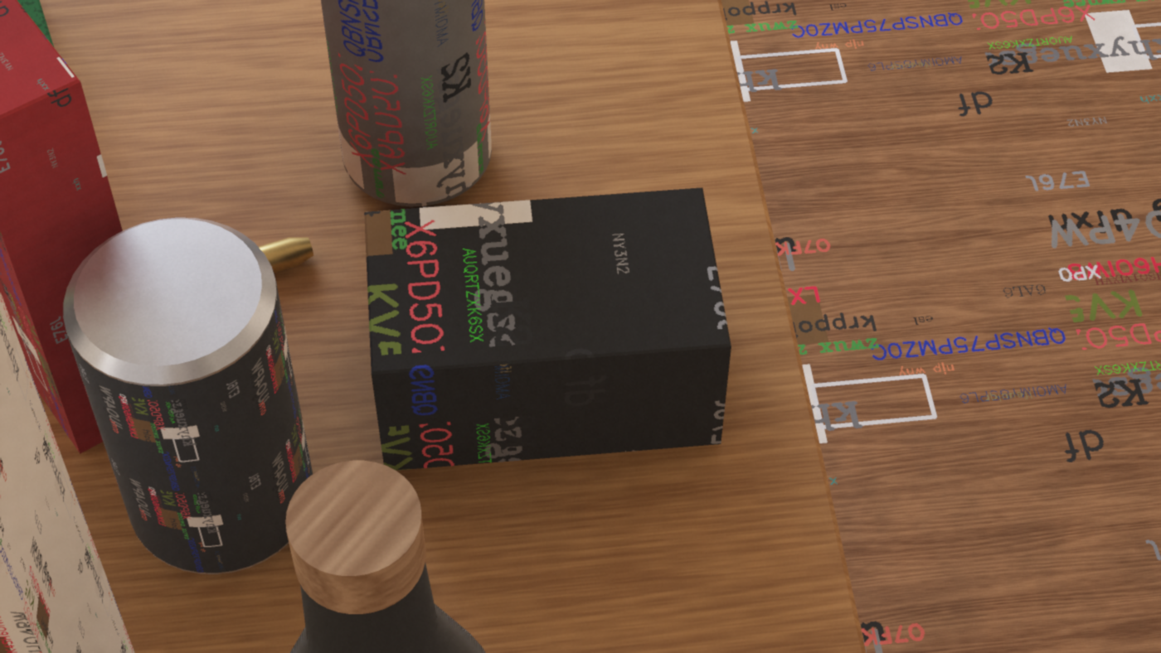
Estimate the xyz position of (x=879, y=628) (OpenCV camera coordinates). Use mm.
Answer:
(230, 233, 1531)

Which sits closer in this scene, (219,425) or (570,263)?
(219,425)

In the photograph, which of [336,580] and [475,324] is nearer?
[336,580]

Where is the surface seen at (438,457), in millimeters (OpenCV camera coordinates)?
(-51, 47, 717)

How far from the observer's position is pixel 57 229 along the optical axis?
25.17 inches

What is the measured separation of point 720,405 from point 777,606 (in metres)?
0.074

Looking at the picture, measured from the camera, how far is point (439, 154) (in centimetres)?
76.9

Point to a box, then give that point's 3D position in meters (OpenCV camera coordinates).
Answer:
(546, 328), at (-0.012, 0.001, 0.684)

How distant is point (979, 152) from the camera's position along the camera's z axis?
1828mm

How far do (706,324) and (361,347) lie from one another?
0.145 metres

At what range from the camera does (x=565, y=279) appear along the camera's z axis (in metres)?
0.697

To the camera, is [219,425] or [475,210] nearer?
[219,425]

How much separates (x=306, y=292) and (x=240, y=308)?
0.159 meters

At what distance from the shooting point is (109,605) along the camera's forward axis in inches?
21.16

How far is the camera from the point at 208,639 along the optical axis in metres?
0.681

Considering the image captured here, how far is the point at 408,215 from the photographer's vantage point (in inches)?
28.15

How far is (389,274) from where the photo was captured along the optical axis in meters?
0.698

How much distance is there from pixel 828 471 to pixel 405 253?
3.155ft
